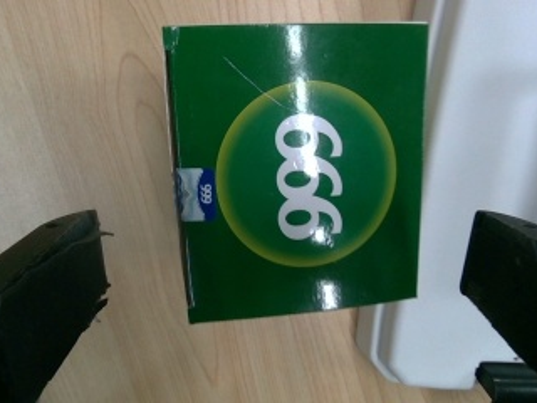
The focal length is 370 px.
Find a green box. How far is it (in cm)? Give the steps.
Pixel: (296, 96)
Endpoints: (295, 26), (302, 311)
Apparent size = √((302 − 295)² + (311 − 26)²) = 285 px
Physical size ≈ 8.3 cm
Distance from the camera = focal length × physical size ÷ apparent size = 370 × 8.3 ÷ 285 = 10.8 cm
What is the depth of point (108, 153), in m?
0.170
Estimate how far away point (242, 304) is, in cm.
11.1
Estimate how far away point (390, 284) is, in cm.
11.7
